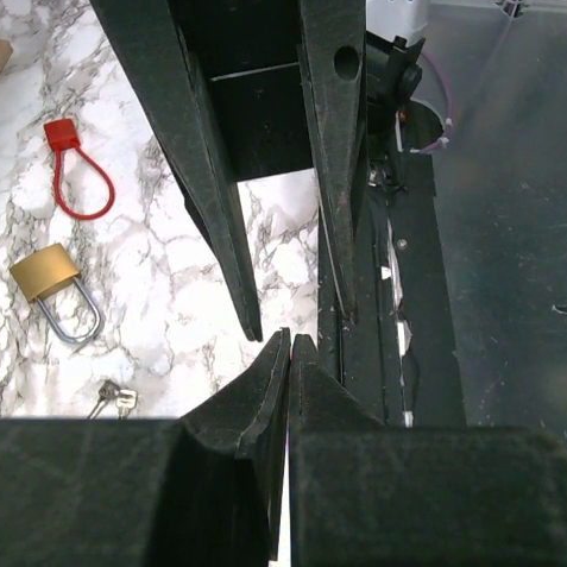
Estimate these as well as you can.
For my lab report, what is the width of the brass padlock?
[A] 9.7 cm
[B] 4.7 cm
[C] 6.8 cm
[B]
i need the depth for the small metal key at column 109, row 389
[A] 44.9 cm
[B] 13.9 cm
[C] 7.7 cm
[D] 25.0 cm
[A]
